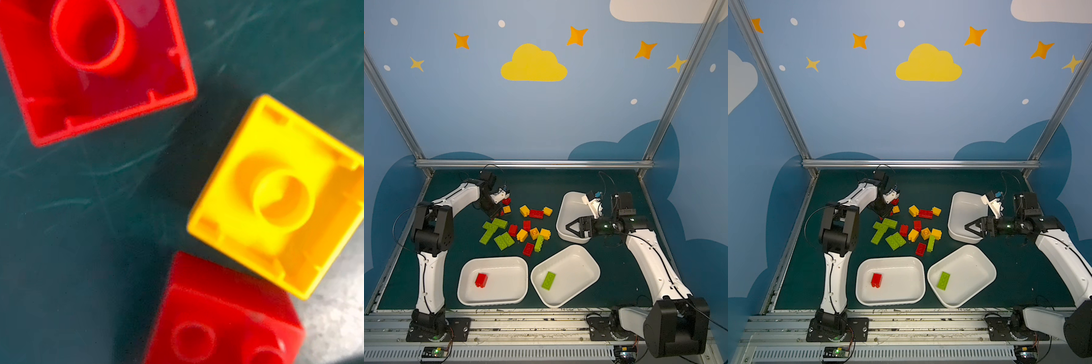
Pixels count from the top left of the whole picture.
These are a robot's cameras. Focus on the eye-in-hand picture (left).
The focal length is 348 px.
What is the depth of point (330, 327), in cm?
9.8
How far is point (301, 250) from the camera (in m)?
0.083
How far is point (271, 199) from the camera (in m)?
0.084
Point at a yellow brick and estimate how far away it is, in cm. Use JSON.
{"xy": [286, 198], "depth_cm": 8.2}
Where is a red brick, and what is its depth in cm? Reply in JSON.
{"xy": [211, 360], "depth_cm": 7.7}
